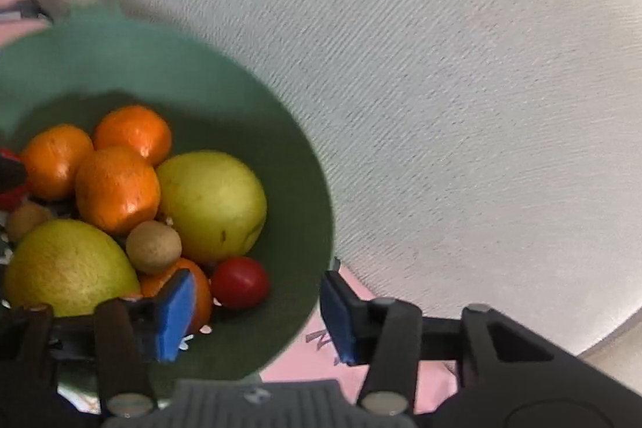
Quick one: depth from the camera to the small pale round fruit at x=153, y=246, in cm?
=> about 19cm
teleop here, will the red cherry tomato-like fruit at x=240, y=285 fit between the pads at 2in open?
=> yes
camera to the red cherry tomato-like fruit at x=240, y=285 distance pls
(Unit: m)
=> about 0.21m
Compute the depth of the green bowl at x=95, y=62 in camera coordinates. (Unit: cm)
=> about 23cm
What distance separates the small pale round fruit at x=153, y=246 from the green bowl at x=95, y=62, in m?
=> about 0.12m
